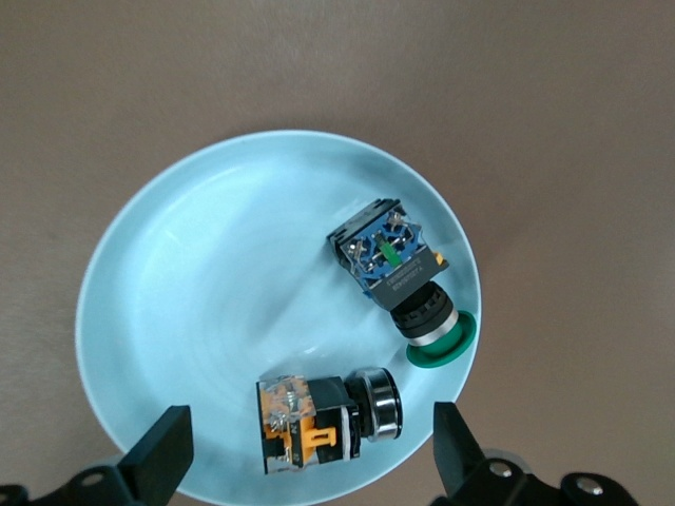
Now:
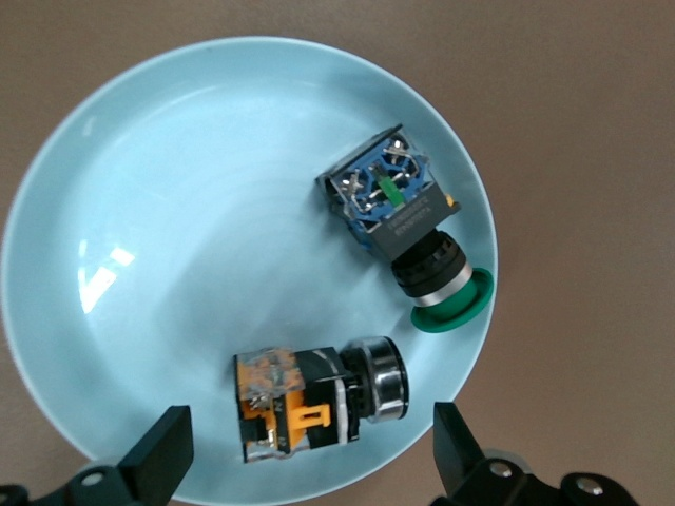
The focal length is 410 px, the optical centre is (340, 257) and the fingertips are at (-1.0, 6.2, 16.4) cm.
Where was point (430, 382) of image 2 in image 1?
[421, 406]
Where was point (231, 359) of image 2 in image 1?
[254, 385]
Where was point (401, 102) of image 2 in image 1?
[400, 175]
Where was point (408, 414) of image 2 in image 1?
[402, 435]
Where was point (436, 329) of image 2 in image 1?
[427, 365]
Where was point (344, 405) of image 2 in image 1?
[348, 428]
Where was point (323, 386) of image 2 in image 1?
[331, 413]
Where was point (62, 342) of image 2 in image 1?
[119, 368]
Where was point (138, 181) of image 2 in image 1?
[181, 241]
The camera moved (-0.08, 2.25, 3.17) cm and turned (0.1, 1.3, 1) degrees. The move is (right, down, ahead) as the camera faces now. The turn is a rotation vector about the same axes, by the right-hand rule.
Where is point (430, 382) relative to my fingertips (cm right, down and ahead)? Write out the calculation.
Match in image 1: (421, 406)
Lens distortion: small
Without the rotation = (421, 406) rotated by (-0.1, -1.3, -1) degrees = (414, 405)
Disparity in y = 405 - 382 = 23 px
Pixels from centre = 405 - 257 = 148 px
Depth = (focal length × move down - pixels from centre × move ahead) / disparity = (410 × 2.25 - 148 × 3.17) / 23 = (922.5 - 469.16) / 23 = 453.34 / 23 = 19.7 cm
Right of the camera = (x - centre x) × depth / focal length = (430 - 340) × 19.7 / 410 = 4.3 cm
Down from the camera = (y - centre y) × depth / focal length = (382 - 257) × 19.7 / 410 = 6.0 cm
Offset = (right, down, depth) - fingertips = (4.3, 6.0, 19.7) - (-1.0, 6.2, 16.4) = (5.3, -0.2, 3.3) cm
Is that point where the fingertips would close? no
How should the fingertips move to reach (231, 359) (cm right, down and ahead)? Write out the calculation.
Match in image 1: (254, 385)
Lens distortion: small
Without the rotation = (254, 385) rotated by (-0.1, -1.3, -1) degrees = (246, 388)
Disparity in y = 388 - 359 = 29 px
Pixels from centre = 388 - 257 = 131 px
Depth = (focal length × move down - pixels from centre × move ahead) / disparity = (410 × 2.25 - 131 × 3.17) / 29 = (922.5 - 415.27) / 29 = 507.23 / 29 = 17.5 cm
Right of the camera = (x - centre x) × depth / focal length = (231 - 340) × 17.5 / 410 = -4.7 cm
Down from the camera = (y - centre y) × depth / focal length = (359 - 257) × 17.5 / 410 = 4.4 cm
Offset = (right, down, depth) - fingertips = (-4.7, 4.4, 17.5) - (-1.0, 6.2, 16.4) = (-3.7, -1.8, 1.1) cm
Is that point where the fingertips would close? no
